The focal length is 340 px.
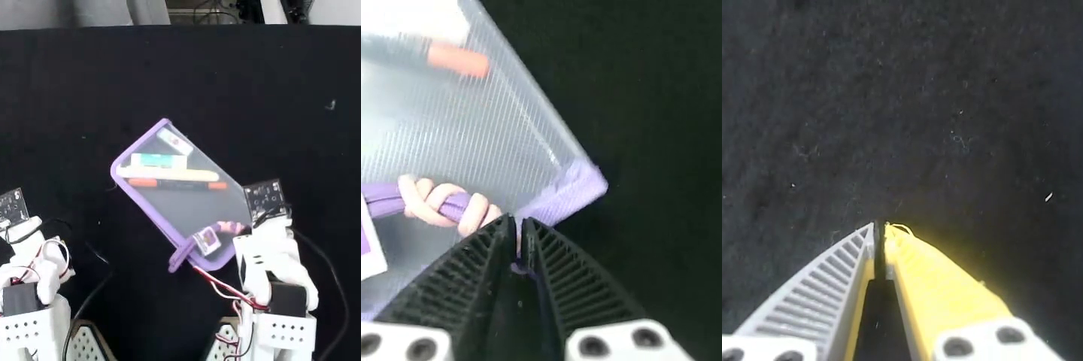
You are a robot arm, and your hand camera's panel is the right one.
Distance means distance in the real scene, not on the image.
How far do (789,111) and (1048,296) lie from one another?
0.135 metres

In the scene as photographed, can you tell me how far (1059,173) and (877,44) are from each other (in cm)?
9.9

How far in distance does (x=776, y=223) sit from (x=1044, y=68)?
13.5cm

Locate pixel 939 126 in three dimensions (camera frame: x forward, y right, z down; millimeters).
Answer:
(148, 16, -24)

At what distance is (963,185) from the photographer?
14.7cm

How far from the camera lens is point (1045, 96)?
0.153 metres

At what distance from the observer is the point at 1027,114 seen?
0.497 feet

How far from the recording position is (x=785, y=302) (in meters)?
0.091

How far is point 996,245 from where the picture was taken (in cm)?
14.7

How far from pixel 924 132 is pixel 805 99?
52 millimetres

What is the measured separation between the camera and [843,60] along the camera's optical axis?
148mm

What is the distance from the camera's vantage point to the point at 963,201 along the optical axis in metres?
0.147

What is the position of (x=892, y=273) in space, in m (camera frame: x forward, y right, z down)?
(0.118, -0.003, 0.032)

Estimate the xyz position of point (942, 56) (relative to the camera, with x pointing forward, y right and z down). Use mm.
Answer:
(151, 18, -55)

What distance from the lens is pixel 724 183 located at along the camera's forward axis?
14.1 centimetres

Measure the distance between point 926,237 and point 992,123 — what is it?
0.190 feet

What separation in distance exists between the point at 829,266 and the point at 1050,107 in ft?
0.382

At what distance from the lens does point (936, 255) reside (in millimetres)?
112
